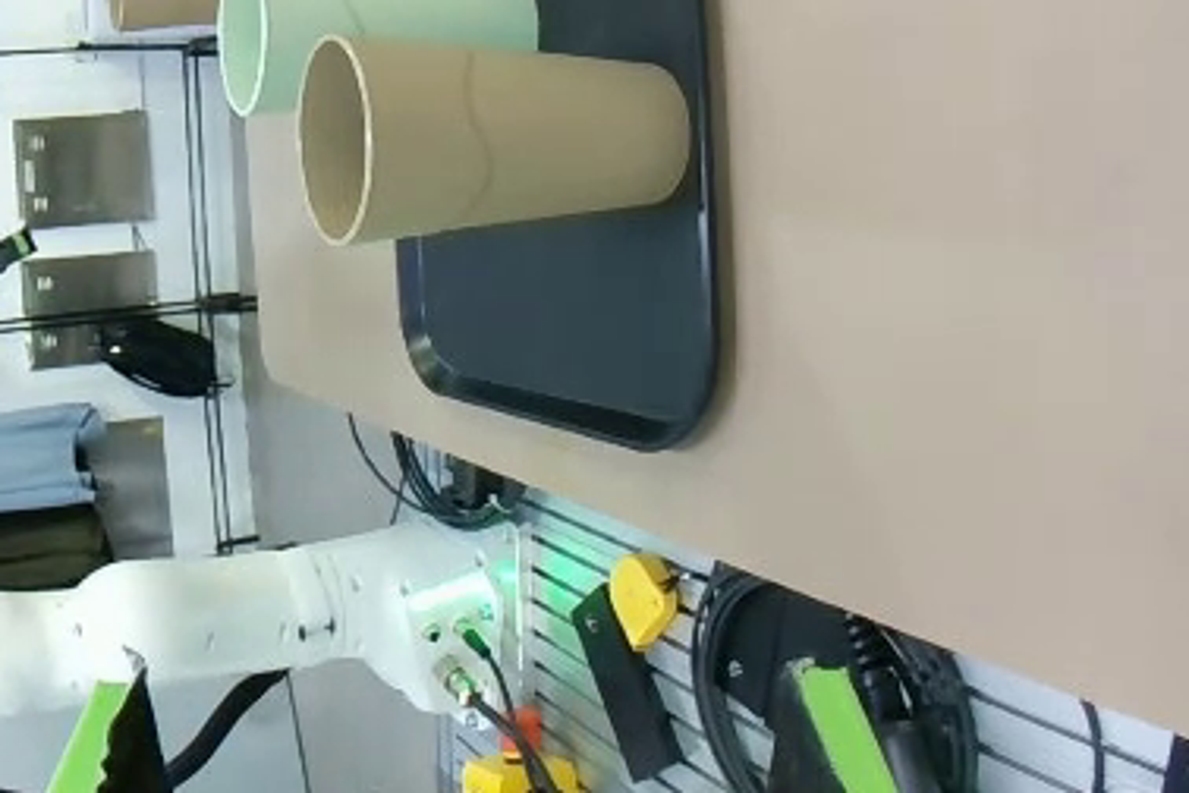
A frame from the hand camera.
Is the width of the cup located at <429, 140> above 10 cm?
No.
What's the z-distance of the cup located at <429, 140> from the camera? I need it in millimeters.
427 mm.
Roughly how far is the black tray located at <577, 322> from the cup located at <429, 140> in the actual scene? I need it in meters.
0.199 m.
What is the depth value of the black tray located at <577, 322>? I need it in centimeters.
60.0 cm.
